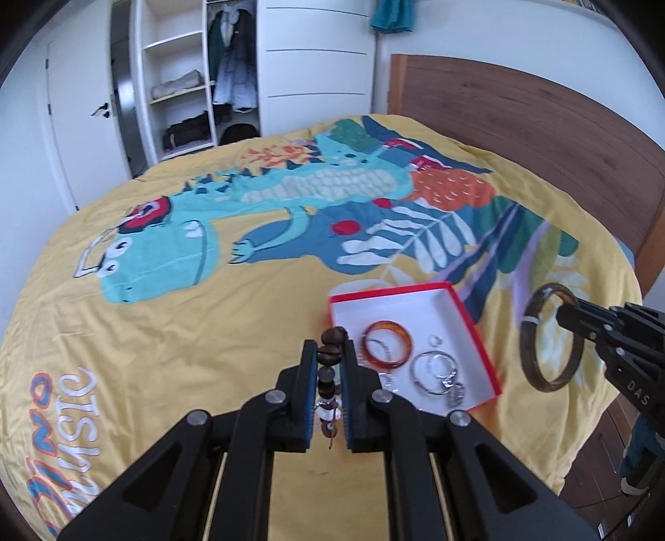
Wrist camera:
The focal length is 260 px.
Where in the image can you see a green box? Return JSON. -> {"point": null}
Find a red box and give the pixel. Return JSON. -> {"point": [456, 341]}
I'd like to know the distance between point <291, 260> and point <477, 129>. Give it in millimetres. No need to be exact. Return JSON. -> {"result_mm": 988}
